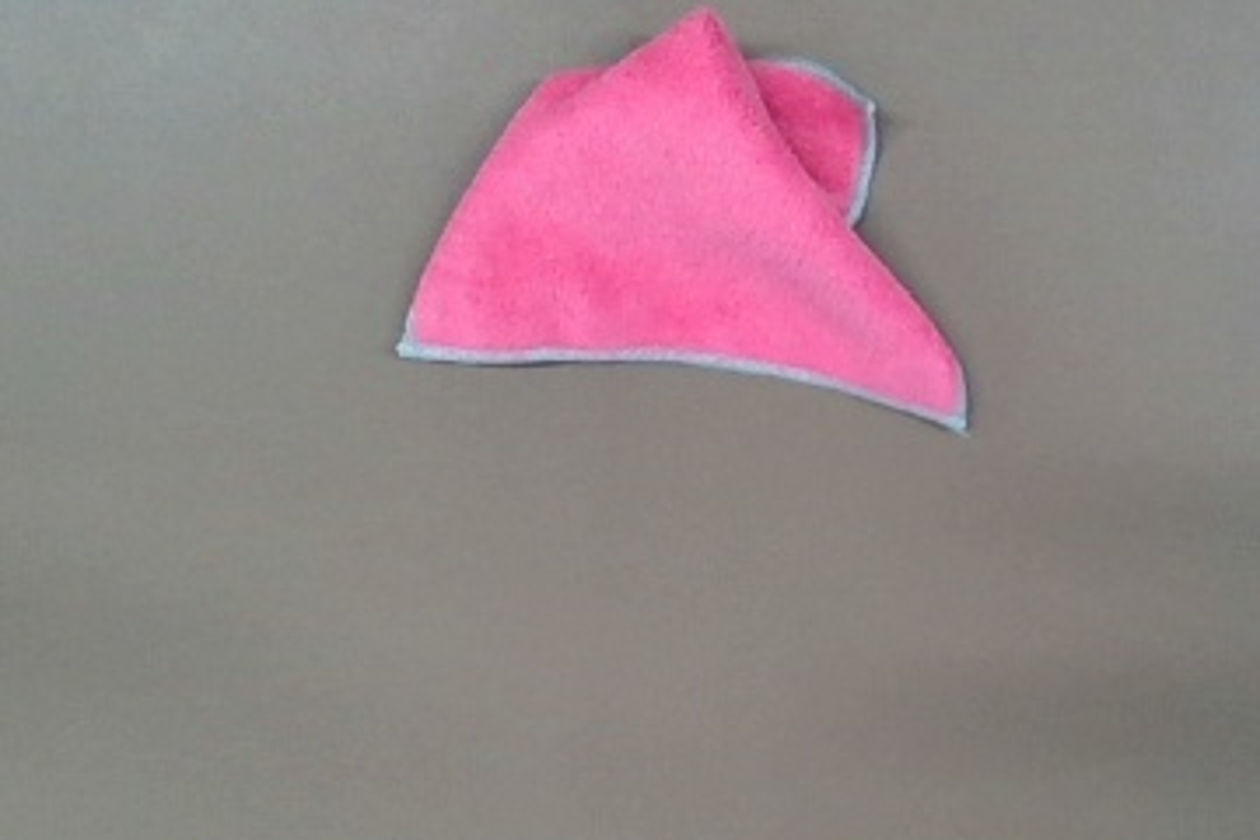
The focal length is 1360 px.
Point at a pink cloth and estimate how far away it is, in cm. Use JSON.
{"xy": [666, 204], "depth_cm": 50.7}
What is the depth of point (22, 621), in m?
0.575
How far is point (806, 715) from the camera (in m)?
0.588
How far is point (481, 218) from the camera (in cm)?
51.7
